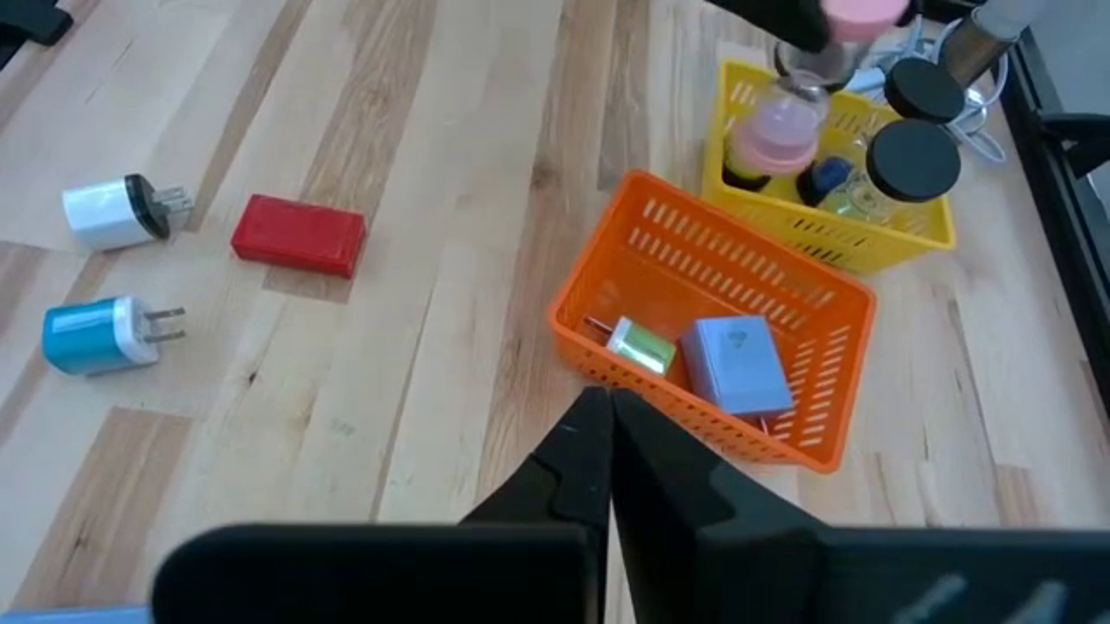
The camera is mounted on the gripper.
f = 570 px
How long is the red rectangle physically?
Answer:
~0.065m.
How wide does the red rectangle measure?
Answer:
~0.036m.
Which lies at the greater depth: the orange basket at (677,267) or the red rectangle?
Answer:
The orange basket.
